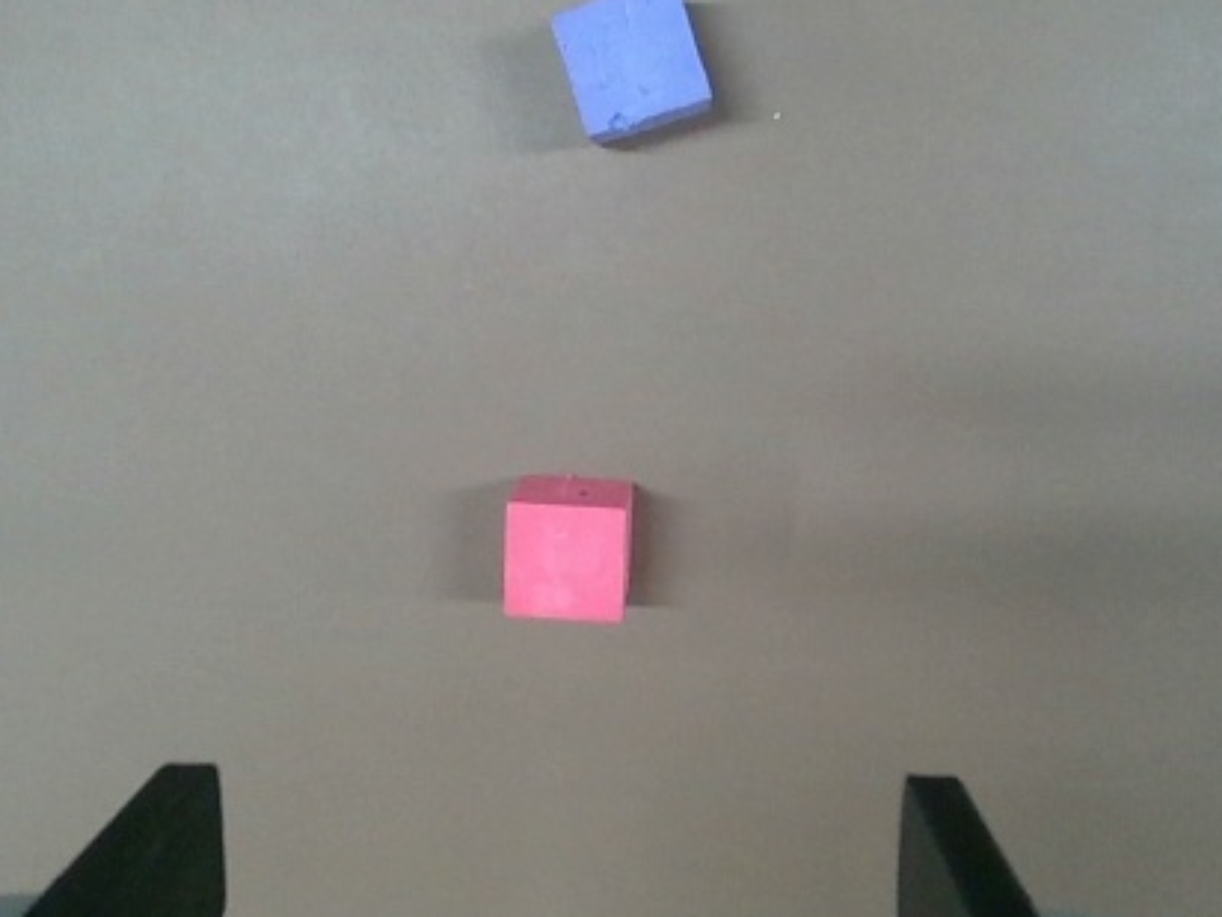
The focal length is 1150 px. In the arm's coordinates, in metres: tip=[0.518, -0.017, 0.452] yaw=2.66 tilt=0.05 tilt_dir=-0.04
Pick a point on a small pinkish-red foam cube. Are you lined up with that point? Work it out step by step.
Small pinkish-red foam cube: pixel (570, 523)
Going straight down, the gripper lands at: (656, 426)
Gap right in the picture ≈ -0.041 m
Gap up in the picture ≈ -0.040 m
Picture right, in the arm's axes = (cos(yaw), sin(yaw)) = (cos(2.66), sin(2.66)) = (-0.886, 0.463)
Picture up, in the arm's axes = (-sin(yaw), cos(yaw)) = (-0.463, -0.886)
Move = gap right * picture right + gap up * picture up = -0.041 * (-0.886, 0.463) + (-0.040) * (-0.463, -0.886) = (0.055, 0.016) m
Target = tip + move = (0.518, -0.017) + (0.055, 0.016) = (0.573, -0.001) m
Distance to move = sqrt(0.055^2 + 0.016^2) = 0.057 m
Lined up (within 0.02 m)? 0.057 >= 0.02, so no
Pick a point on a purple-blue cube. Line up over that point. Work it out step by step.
Purple-blue cube: pixel (630, 48)
Going straight down, the gripper lands at: (656, 426)
Gap right in the picture ≈ -0.006 m
Gap up in the picture ≈ 0.185 m
Picture right, in the arm's axes = (cos(yaw), sin(yaw)) = (cos(2.66), sin(2.66)) = (-0.886, 0.463)
Picture up, in the arm's axes = (-sin(yaw), cos(yaw)) = (-0.463, -0.886)
Move = gap right * picture right + gap up * picture up = -0.006 * (-0.886, 0.463) + 0.185 * (-0.463, -0.886) = (-0.080, -0.167) m
Target = tip + move = (0.518, -0.017) + (-0.080, -0.167) = (0.438, -0.184) m
Distance to move = sqrt((-0.080)^2 + (-0.167)^2) = 0.185 m
Lined up before moving (within 0.02 m)? 0.185 >= 0.02, so no
